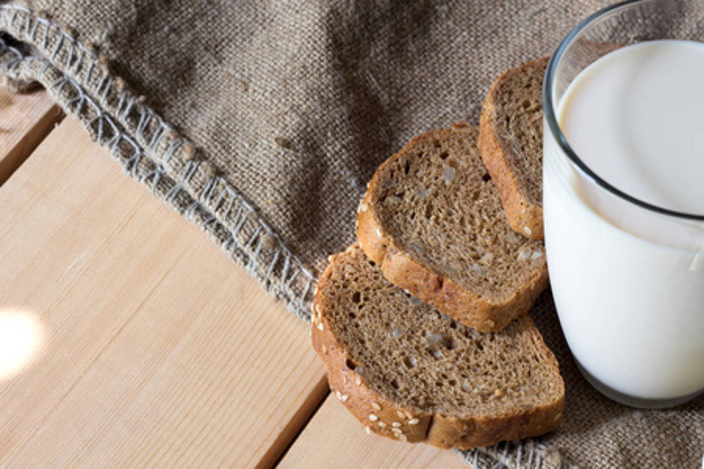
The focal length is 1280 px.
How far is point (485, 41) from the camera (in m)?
0.518
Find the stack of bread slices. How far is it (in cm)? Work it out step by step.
Pixel: (449, 285)
Endpoints: (418, 441), (506, 72)
Size in pixels = √((506 - 418)² + (441 - 72)²) = 379 px
Real size ≈ 13.5 cm
Depth = focal length · real size / size in pixels = 1280 · 13.5 / 379 = 45.6 cm
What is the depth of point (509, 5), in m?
0.524
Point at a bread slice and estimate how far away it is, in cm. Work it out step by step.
Pixel: (427, 363)
Endpoints: (315, 313), (559, 422)
Size in pixels = √((559 - 315)² + (422 - 313)²) = 267 px
Real size ≈ 9.3 cm
Depth = focal length · real size / size in pixels = 1280 · 9.3 / 267 = 44.6 cm
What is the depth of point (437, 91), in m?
0.510
